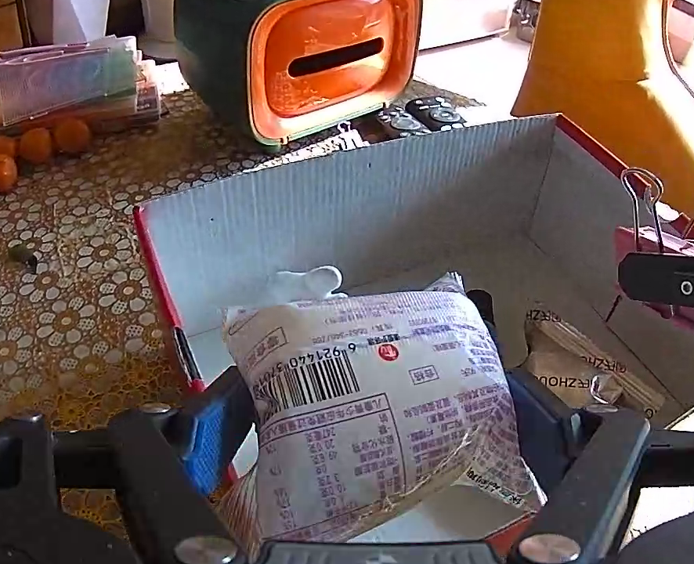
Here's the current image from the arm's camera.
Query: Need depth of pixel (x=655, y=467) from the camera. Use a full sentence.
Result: Pixel (x=655, y=467) sits 3.4 inches from the camera.
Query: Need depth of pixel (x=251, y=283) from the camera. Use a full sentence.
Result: Pixel (x=251, y=283) sits 13.8 inches from the camera.
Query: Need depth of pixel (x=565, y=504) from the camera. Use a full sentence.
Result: Pixel (x=565, y=504) sits 2.8 inches from the camera.
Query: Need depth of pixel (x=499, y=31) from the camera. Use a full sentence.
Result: Pixel (x=499, y=31) sits 83.6 inches from the camera.
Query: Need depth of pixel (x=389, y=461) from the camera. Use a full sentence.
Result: Pixel (x=389, y=461) sits 4.7 inches from the camera.
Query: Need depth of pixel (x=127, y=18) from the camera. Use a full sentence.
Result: Pixel (x=127, y=18) sits 66.6 inches from the camera.
